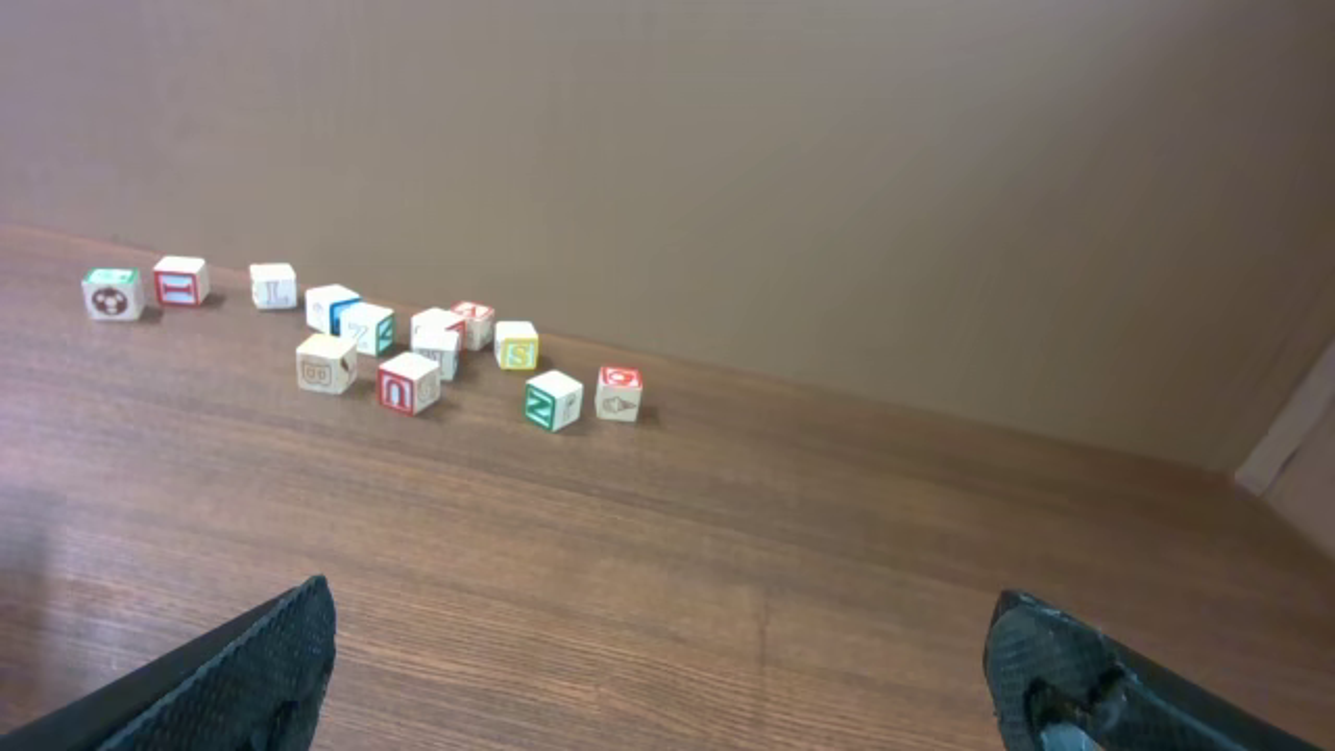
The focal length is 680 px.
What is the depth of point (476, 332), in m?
0.558
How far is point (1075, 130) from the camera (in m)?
0.525
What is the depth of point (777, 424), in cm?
54.6
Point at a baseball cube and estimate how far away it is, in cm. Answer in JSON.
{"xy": [113, 284], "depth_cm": 49.1}
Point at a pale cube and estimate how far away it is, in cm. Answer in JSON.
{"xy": [409, 389], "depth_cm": 45.2}
